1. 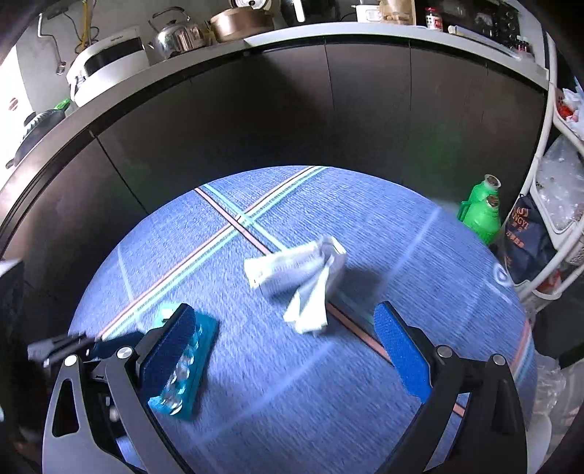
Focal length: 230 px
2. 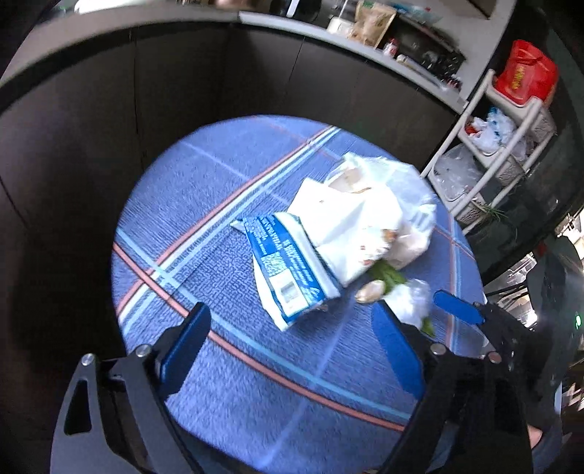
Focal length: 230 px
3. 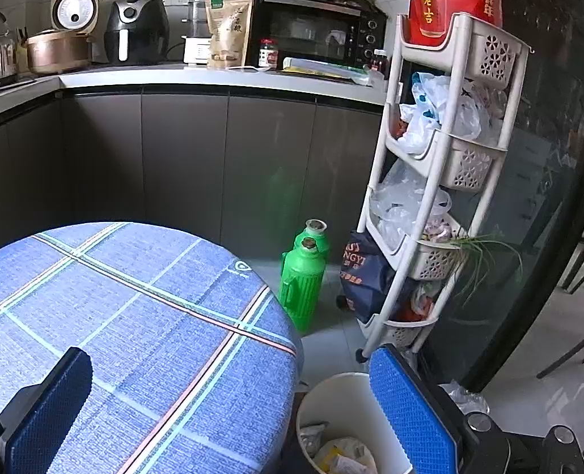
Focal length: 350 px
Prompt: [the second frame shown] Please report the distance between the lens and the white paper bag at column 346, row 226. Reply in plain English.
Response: The estimated depth of the white paper bag at column 346, row 226 from the camera is 0.191 m.

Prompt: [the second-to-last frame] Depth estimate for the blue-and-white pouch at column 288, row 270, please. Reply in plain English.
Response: Looking through the camera, the blue-and-white pouch at column 288, row 270 is about 0.169 m away.

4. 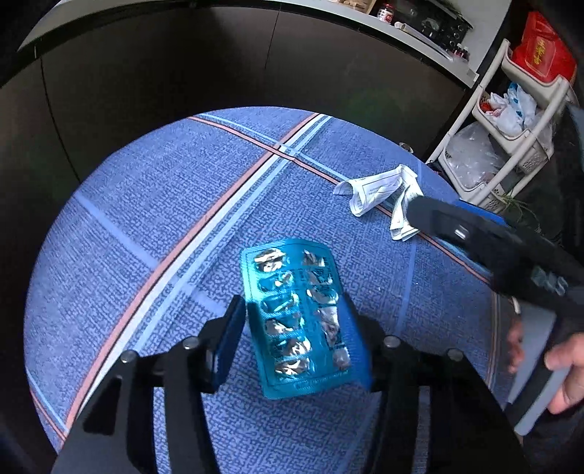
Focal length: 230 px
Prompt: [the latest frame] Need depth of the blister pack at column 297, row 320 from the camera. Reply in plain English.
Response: As far as I can tell, the blister pack at column 297, row 320 is 0.121 m from the camera.

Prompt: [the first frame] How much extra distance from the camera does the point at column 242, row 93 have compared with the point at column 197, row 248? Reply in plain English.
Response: Taking the point at column 197, row 248 as the reference, the point at column 242, row 93 is farther away by 0.482 m.

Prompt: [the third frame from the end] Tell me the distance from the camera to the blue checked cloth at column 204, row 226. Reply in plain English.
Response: The blue checked cloth at column 204, row 226 has a depth from the camera of 0.218 m.

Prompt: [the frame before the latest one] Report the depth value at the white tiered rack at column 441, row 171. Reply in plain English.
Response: As far as I can tell, the white tiered rack at column 441, row 171 is 0.779 m from the camera.

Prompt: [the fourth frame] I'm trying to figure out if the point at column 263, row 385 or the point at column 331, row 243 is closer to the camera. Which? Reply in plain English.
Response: Of the point at column 263, row 385 and the point at column 331, row 243, the shallower in depth is the point at column 263, row 385.

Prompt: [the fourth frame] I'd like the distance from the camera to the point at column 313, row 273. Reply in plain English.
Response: Looking through the camera, the point at column 313, row 273 is about 0.139 m away.

